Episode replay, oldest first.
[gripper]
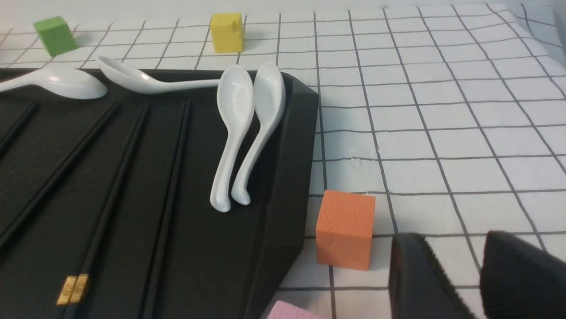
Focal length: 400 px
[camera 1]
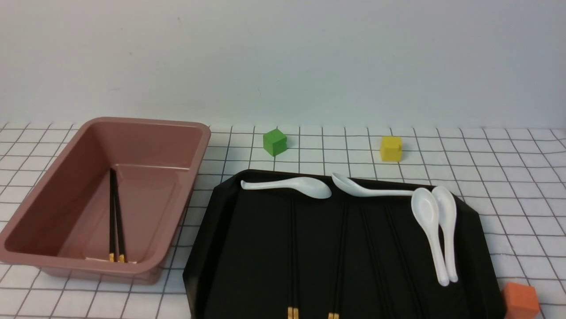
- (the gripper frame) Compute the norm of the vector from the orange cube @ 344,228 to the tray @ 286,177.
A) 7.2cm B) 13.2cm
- A
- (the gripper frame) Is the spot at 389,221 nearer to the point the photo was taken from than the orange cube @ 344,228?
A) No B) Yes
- A
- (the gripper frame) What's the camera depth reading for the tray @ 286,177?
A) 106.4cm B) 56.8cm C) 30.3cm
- C
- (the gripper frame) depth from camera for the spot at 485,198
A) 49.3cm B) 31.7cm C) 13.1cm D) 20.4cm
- B
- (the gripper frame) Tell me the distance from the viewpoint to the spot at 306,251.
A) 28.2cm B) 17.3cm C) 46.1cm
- A
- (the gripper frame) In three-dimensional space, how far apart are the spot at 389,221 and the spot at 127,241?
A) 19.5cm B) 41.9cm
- A
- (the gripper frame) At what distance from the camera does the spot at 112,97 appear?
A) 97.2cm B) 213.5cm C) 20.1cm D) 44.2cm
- D
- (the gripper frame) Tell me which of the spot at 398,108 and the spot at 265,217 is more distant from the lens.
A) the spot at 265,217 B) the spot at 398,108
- B
